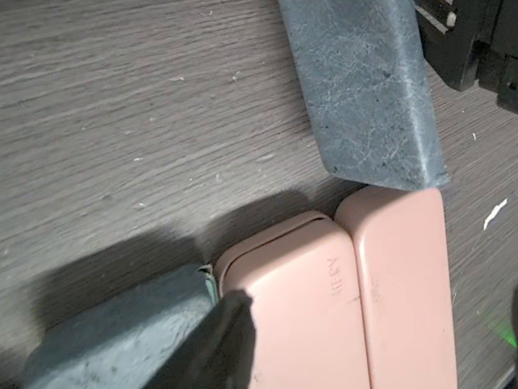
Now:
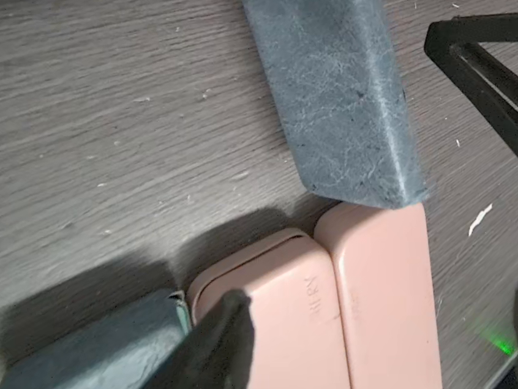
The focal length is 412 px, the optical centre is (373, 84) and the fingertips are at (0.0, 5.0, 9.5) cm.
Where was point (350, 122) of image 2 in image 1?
[375, 103]
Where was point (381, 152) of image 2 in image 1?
[404, 133]
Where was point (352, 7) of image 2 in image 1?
out of view
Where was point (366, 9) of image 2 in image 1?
out of view
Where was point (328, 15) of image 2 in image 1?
out of view
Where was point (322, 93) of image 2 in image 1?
[349, 74]
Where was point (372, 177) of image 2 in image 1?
[394, 158]
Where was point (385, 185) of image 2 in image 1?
[407, 166]
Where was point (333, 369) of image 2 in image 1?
[351, 351]
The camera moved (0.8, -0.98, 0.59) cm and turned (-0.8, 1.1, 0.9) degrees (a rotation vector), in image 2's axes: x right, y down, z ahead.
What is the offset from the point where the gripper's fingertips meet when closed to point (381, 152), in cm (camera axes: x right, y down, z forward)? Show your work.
Same point in image 1: (404, 133)
Lens distortion: small
Without the rotation = (404, 133) rotated by (0.8, -1.1, -0.9) degrees = (397, 127)
Parallax in y = 127 - 152 = -25 px
Pixels from centre = 127 - 84 = 43 px
Depth = (focal length × move down - pixels from centre × move ahead) / parallax = (412 × (-0.98) - 43 × 0.59) / (-25) = (-403.76 - 25.37) / (-25) = -429.13 / (-25) = 17.2 cm
Right of the camera = (x - centre x) × depth / focal length = (381 - 373) × 17.2 / 412 = 0.3 cm
Down from the camera = (y - centre y) × depth / focal length = (152 - 84) × 17.2 / 412 = 2.8 cm
From the fingertips = (right, down, depth) - fingertips = (0.3, 2.8, 17.2) - (0.0, 5.0, 9.5) = (0.3, -2.2, 7.7) cm
Would the fingertips close on that exact spot? no
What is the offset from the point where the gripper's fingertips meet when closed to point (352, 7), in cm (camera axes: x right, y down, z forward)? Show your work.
Same point in image 1: out of view, so can't triangulate
Depth ≈ 15.6 cm
Right of the camera ≈ -0.8 cm
Down from the camera ≈ -2.7 cm
From the fingertips = (right, down, depth) - fingertips = (-0.8, -2.7, 15.6) - (0.0, 5.0, 9.5) = (-0.8, -7.7, 6.1) cm
Would the fingertips close on that exact spot? no
